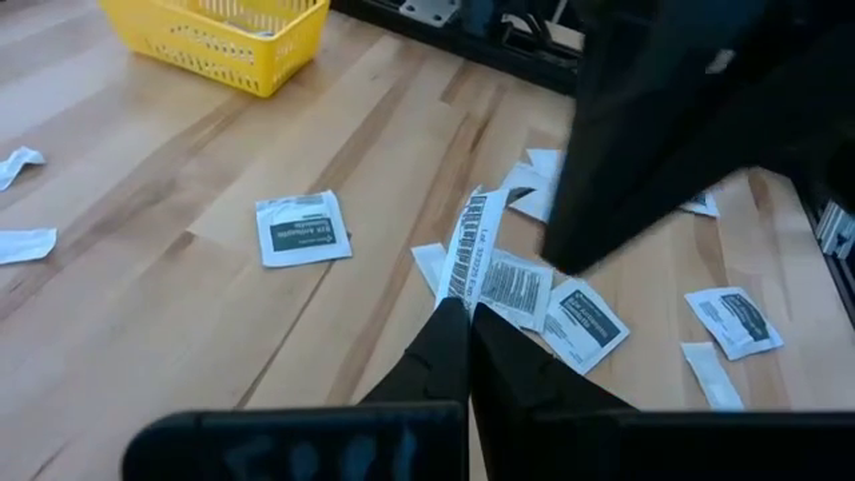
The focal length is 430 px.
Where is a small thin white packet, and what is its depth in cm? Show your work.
Location: (585, 332)
Endpoints: (551, 295), (605, 354)
Size in the image = sqrt((605 - 551)^2 + (354 - 295)^2) = 80 px
Physical size ≈ 4.7 cm
Distance from the camera = focal length * physical size / size in the image = 430 * 4.7 / 80 = 25.3 cm
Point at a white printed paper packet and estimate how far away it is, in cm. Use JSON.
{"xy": [726, 309], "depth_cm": 29.8}
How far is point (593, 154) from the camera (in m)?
0.092
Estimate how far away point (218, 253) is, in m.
0.247
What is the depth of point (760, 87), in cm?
8.6
